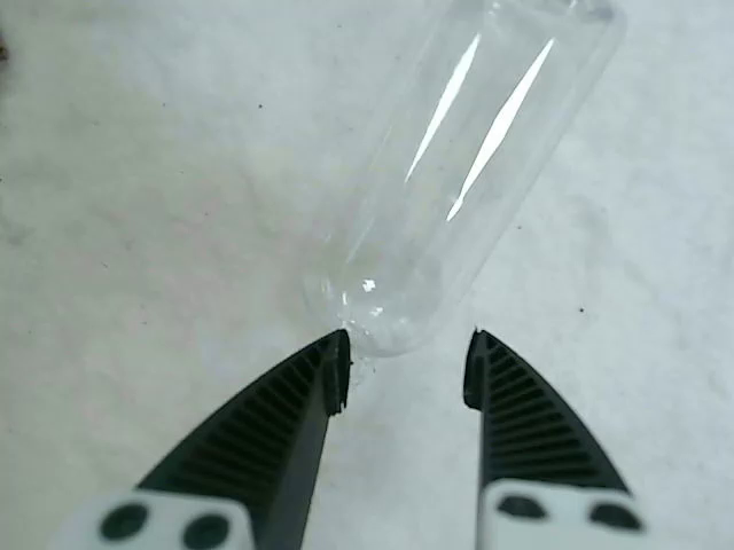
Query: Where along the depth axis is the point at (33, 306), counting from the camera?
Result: 0.172 meters
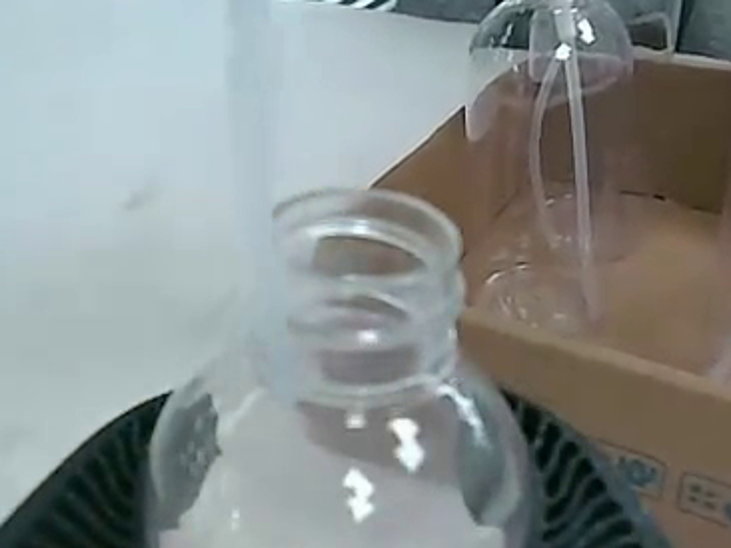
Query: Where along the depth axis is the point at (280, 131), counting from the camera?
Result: 0.474 meters
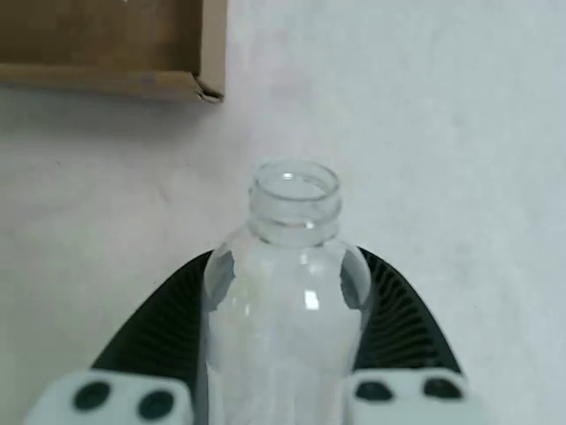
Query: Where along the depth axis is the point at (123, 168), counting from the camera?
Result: 0.197 meters
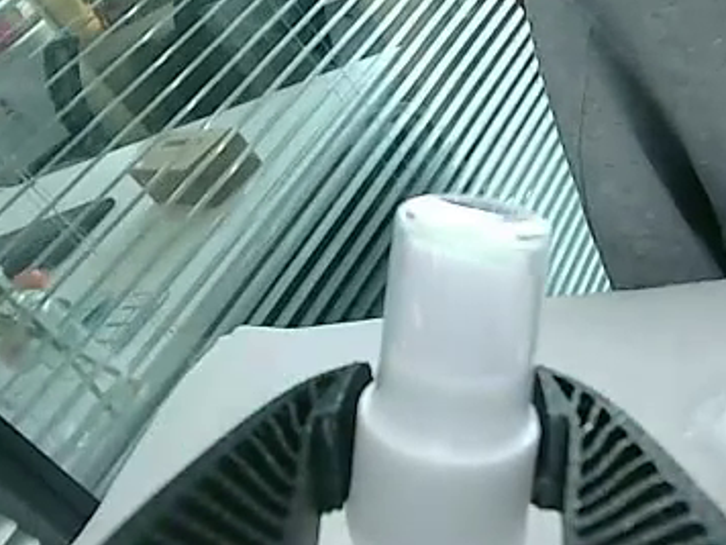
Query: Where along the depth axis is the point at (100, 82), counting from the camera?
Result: 0.794 meters
